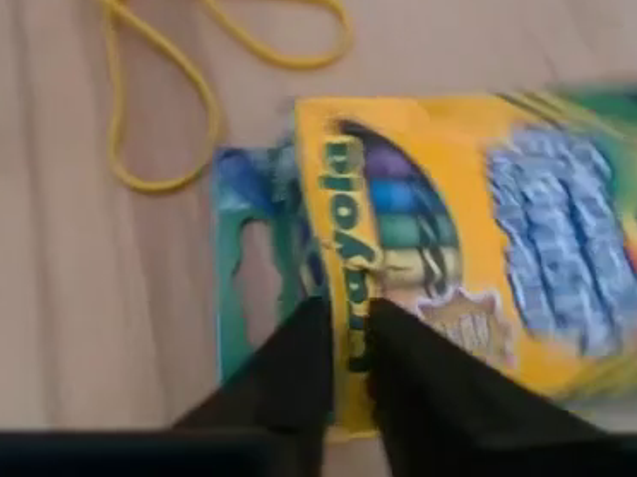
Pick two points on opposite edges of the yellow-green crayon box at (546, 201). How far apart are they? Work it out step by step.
Real size ≈ 6.6 cm
Edges: (532, 93), (573, 398)
Size in pixels = √((573 − 532)² + (398 − 93)²) = 308 px
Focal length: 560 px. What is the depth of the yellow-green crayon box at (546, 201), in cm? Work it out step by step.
Depth = focal length × real size / size in pixels = 560 × 6.6 / 308 = 12.0 cm
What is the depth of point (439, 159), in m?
0.114
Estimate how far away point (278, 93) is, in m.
0.151
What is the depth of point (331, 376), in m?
0.093
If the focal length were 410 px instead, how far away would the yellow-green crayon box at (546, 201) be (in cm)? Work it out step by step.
Depth = focal length × real size / size in pixels = 410 × 6.6 / 308 = 8.8 cm
